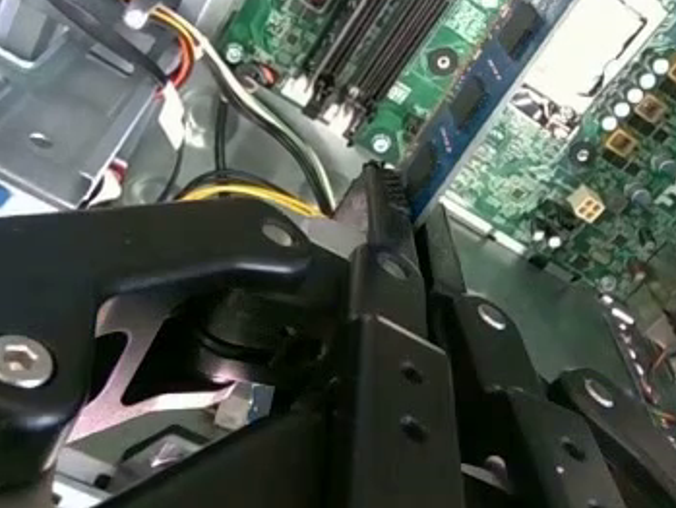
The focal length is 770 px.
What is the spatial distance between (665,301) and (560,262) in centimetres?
4.9

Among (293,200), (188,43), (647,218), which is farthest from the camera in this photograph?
(647,218)

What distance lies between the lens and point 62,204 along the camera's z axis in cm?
19.1

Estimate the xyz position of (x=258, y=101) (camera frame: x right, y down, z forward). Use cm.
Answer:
(-3.4, -6.4, 32.7)

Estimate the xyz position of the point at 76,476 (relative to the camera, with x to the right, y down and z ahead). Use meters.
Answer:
(-0.082, 0.070, 0.239)

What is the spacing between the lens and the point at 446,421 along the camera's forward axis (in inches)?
3.55

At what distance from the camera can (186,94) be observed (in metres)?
0.335

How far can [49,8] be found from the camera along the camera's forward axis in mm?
243

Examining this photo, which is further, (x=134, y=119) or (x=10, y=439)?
(x=134, y=119)

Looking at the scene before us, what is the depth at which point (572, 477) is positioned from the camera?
90mm

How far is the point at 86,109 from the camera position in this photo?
0.230 metres

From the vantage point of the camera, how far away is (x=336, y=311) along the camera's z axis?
117mm

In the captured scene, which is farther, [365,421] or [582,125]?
[582,125]

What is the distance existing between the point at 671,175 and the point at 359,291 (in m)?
0.268

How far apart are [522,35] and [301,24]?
0.561ft

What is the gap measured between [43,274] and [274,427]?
3.1 centimetres

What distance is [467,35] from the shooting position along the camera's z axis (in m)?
0.309
